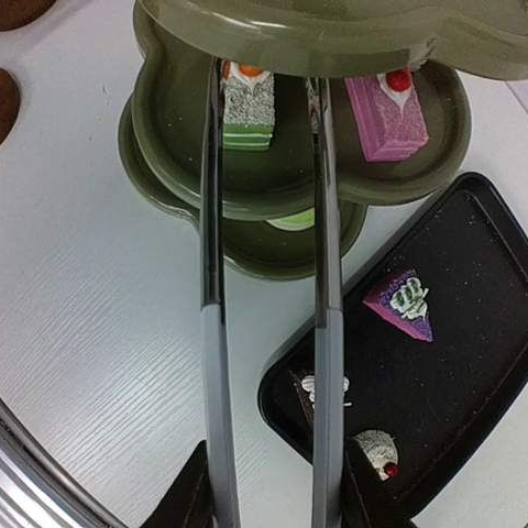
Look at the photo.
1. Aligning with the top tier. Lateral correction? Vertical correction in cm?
7.0 centimeters to the right, then 11.2 centimeters up.
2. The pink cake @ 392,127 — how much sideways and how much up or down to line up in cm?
6.1 centimeters to the right, then 7.1 centimeters up.
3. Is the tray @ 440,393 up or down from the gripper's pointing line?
Down.
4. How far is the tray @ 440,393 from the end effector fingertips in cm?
33.4 centimeters.
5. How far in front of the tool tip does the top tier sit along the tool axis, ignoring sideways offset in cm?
5.2 centimeters.
